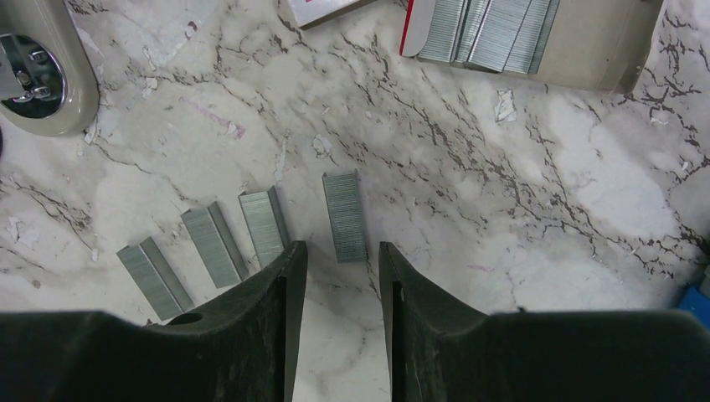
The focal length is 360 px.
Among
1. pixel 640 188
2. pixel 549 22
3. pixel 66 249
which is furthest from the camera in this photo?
pixel 66 249

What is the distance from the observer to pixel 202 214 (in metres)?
0.143

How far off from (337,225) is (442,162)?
0.047 m

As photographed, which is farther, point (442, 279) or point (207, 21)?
point (442, 279)

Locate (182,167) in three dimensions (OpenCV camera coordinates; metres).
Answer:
(-0.070, -0.014, 0.144)

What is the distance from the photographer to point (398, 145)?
0.138m

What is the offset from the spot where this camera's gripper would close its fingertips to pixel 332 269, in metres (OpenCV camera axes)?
(-0.005, 0.009, 0.007)

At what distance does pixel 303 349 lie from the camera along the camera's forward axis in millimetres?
171

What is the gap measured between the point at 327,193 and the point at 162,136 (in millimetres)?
69

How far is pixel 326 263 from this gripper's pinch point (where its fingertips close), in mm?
12

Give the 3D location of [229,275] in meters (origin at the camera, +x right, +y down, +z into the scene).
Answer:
(-0.053, 0.030, 0.152)

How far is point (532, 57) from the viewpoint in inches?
4.65

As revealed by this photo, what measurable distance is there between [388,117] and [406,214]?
0.039 m

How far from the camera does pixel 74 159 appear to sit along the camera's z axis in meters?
0.145

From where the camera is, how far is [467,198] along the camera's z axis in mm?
143

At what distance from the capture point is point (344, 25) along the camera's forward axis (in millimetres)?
125

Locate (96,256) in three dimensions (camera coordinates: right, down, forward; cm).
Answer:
(-11.6, 2.4, 16.0)

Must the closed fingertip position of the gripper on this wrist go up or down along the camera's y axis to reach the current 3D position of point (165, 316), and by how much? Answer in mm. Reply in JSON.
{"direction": "down", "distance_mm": 31}

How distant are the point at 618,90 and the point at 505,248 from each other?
69 millimetres

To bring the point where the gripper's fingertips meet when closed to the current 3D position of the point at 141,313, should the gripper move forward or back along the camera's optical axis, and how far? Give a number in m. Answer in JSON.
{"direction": "forward", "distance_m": 0.020}

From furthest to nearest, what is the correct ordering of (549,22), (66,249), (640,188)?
(66,249) → (640,188) → (549,22)

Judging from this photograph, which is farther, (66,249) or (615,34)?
(66,249)

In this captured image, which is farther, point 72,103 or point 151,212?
point 151,212

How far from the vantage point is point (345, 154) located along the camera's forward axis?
0.140m

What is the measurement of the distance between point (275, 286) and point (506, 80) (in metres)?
0.104

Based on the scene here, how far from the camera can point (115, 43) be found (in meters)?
0.130

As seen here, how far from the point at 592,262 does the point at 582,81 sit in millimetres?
74
